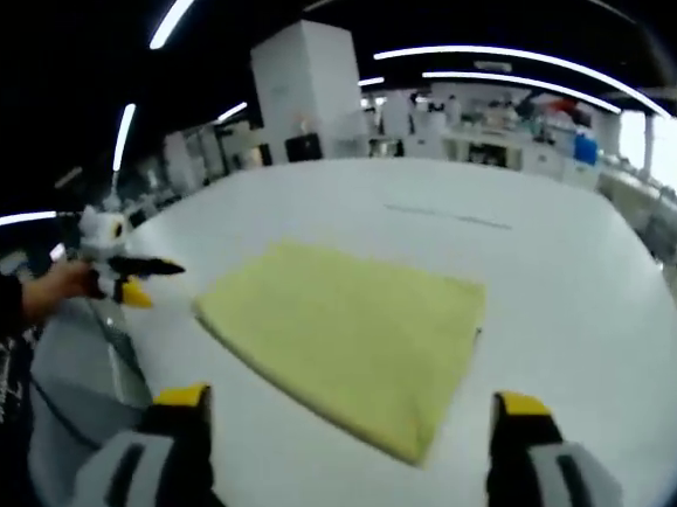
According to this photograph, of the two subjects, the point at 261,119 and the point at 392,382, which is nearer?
the point at 392,382

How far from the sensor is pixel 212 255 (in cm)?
51.4

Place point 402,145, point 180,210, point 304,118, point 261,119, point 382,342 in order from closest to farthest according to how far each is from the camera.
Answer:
point 382,342 < point 180,210 < point 402,145 < point 304,118 < point 261,119

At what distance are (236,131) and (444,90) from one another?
17.886 feet

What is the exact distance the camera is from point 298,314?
0.974 feet

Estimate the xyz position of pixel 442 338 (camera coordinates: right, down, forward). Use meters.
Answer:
(0.106, 0.085, 0.225)

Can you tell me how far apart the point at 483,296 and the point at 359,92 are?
3.570m

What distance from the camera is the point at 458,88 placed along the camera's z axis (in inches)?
194.27

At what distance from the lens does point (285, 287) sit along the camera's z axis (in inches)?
13.76

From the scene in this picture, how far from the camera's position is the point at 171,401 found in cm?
7.4

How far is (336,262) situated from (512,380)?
0.293 m

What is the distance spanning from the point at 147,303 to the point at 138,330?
151mm

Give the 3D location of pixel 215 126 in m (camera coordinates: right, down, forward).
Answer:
(-3.009, -3.203, 4.962)

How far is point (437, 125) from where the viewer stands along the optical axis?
6.774 ft

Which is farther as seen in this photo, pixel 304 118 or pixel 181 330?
pixel 304 118

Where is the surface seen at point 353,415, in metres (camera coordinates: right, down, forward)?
(0.012, 0.135, 0.174)

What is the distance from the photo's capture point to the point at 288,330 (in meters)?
0.276

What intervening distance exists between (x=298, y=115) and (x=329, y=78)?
0.617 meters

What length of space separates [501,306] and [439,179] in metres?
0.582

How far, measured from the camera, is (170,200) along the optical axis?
4.591 metres

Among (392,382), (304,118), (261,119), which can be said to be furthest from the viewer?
(261,119)

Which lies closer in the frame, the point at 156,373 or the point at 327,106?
the point at 156,373

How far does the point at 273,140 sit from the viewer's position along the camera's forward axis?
303.1cm
